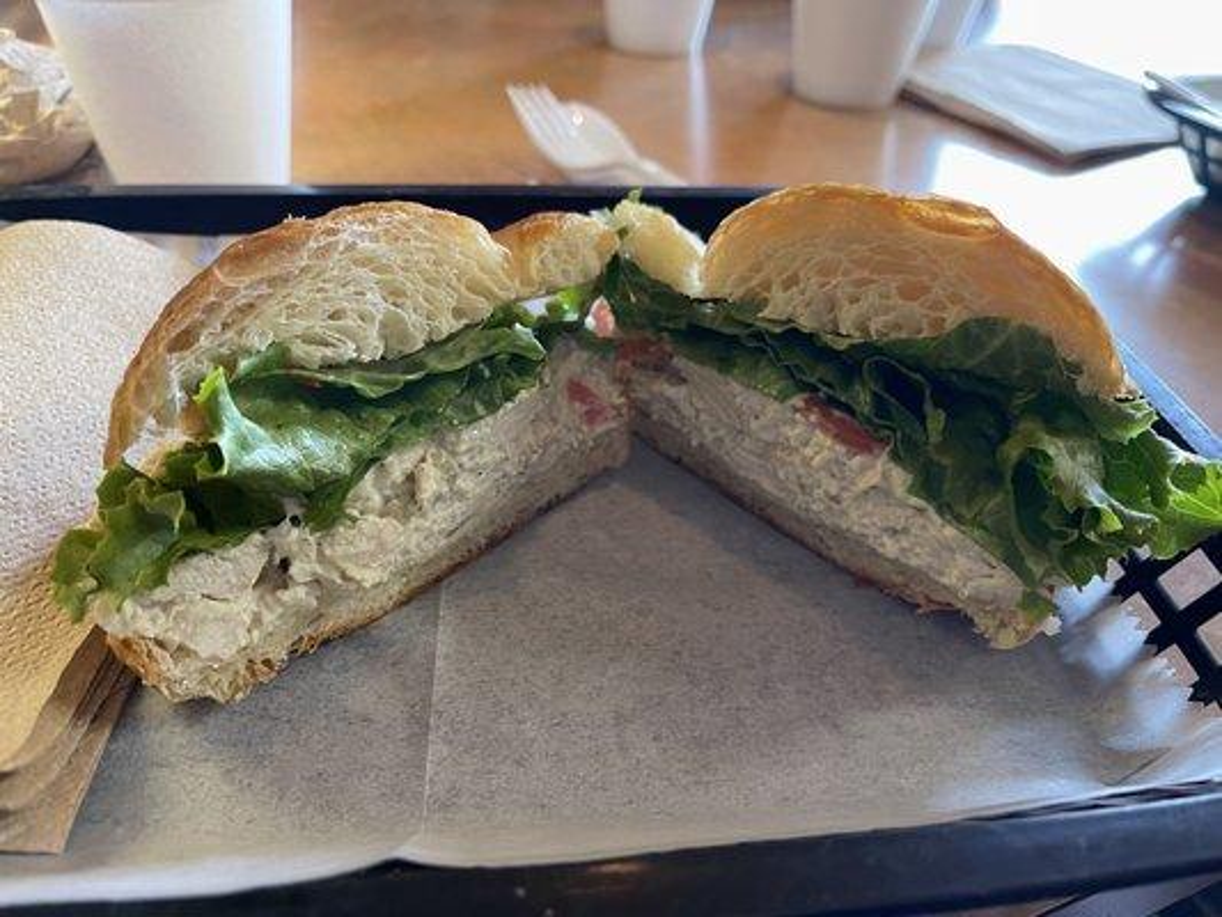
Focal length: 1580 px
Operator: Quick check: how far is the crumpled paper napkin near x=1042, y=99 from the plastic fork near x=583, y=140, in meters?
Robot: The distance is about 0.228 metres.
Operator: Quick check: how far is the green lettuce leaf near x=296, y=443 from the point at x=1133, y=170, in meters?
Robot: The distance is about 0.413 metres.
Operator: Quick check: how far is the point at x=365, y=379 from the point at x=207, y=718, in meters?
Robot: The distance is about 0.089 metres.
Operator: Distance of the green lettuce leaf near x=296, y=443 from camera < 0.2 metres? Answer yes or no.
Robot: No
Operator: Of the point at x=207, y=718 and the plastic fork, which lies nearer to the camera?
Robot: The point at x=207, y=718 is in front.
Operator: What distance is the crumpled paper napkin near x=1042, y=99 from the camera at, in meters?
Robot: It's about 0.693 metres away.
